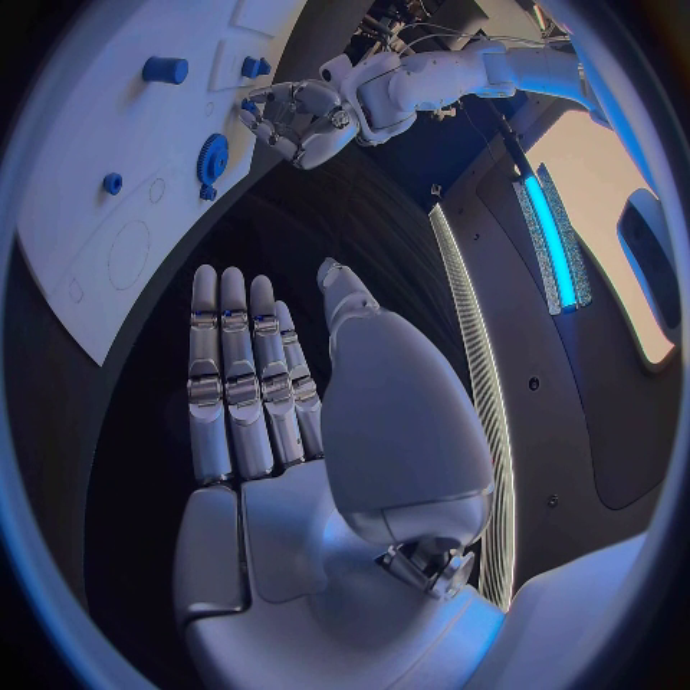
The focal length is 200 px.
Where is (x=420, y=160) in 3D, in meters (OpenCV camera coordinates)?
(1.255, -2.289, 2.335)

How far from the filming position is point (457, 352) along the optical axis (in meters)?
1.652

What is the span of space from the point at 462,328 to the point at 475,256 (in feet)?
2.492

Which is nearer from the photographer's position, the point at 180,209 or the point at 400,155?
the point at 180,209

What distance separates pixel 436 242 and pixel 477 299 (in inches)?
45.96

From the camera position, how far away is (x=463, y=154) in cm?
217.5

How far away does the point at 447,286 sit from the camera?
6.923 ft

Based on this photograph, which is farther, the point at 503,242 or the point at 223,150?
the point at 503,242

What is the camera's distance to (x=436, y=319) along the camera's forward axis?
155.6 cm

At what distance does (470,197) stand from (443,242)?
0.702m

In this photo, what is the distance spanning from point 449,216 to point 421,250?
1.221 meters

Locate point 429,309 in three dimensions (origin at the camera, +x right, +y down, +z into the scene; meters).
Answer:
(0.758, -0.234, 1.529)

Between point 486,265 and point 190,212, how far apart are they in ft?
7.987

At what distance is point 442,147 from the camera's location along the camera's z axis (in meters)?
2.169

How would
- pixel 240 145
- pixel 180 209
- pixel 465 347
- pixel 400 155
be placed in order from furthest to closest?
1. pixel 400 155
2. pixel 465 347
3. pixel 240 145
4. pixel 180 209

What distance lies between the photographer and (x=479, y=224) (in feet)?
6.192

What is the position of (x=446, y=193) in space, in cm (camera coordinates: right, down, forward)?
(181.7, -206.0, 262.4)

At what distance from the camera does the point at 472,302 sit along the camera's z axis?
1807mm

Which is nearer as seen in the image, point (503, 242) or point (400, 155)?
point (503, 242)

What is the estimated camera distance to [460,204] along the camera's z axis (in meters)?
2.281

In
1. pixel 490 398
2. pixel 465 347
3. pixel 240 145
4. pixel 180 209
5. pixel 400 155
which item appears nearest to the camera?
pixel 180 209

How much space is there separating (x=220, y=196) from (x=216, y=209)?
3.9 cm

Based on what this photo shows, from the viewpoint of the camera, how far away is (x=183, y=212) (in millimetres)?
190
